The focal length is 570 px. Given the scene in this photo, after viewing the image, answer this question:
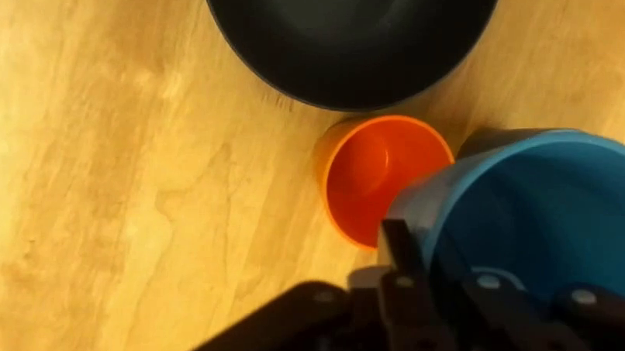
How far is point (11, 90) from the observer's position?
349 millimetres

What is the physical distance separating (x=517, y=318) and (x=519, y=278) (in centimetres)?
12.2

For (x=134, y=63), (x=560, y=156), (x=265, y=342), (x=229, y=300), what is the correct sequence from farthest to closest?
(x=229, y=300), (x=134, y=63), (x=560, y=156), (x=265, y=342)

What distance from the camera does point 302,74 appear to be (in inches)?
13.59

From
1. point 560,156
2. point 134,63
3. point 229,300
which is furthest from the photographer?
point 229,300

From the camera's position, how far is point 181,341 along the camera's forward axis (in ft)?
1.305

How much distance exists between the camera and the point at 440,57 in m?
0.337

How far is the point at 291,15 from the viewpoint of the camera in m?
0.366

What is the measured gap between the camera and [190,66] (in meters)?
0.365

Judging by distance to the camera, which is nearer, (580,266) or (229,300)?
(580,266)

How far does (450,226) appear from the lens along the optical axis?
0.226m

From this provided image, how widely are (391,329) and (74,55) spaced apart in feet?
1.029

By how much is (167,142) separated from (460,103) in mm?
202

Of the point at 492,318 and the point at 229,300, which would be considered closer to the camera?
the point at 492,318

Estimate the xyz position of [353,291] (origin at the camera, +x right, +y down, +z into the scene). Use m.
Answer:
(0.009, 0.027, 0.131)

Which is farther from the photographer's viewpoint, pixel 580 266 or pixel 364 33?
pixel 364 33

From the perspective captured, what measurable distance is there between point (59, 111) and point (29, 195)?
0.191 feet

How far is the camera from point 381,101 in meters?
0.330

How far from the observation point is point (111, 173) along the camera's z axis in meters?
0.368

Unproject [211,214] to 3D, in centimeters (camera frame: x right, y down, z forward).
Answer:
(-6.9, 2.6, 38.5)

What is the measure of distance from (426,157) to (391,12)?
99 mm

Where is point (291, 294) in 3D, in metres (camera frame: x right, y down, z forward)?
(-0.004, 0.025, 0.120)

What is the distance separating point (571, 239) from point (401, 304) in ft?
0.363
